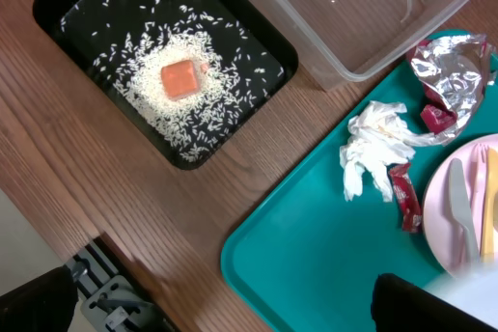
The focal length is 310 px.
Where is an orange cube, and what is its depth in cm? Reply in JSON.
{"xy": [179, 80], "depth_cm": 35.9}
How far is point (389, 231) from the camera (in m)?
0.38
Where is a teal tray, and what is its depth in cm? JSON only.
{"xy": [311, 249], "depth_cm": 38.6}
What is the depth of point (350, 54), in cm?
38.0
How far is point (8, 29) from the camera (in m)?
0.39
